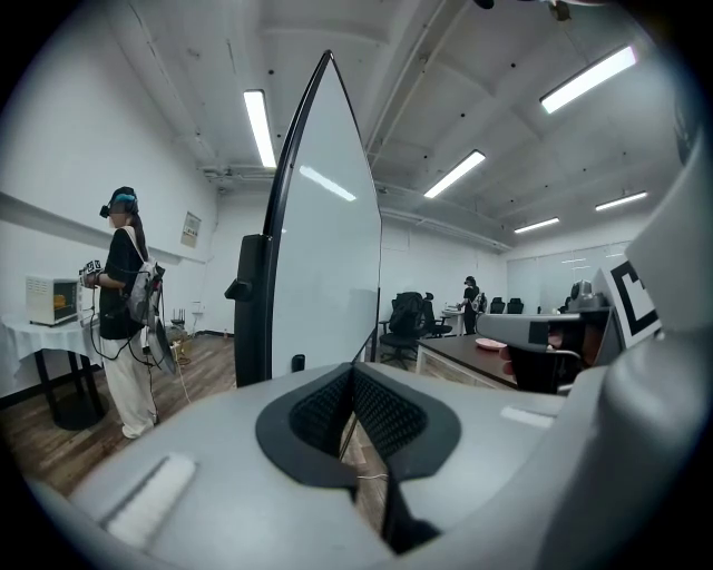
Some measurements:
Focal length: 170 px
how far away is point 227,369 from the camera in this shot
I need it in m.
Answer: 1.76m
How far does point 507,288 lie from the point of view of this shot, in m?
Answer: 4.56m
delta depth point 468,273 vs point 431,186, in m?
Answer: 1.97m
